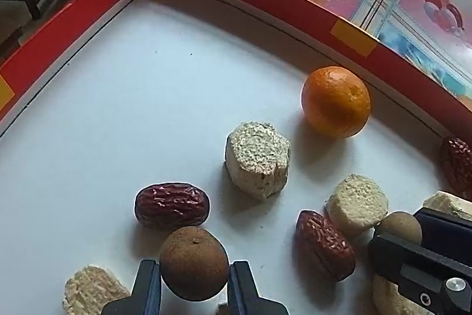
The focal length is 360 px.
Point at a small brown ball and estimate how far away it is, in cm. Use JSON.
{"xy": [195, 263], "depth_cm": 11.4}
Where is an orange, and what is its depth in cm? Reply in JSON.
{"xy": [334, 96], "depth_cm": 14.2}
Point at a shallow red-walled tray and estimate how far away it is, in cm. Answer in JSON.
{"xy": [126, 94], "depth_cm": 16.9}
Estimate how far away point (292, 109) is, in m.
0.170
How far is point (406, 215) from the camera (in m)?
0.134
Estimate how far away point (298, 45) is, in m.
0.185
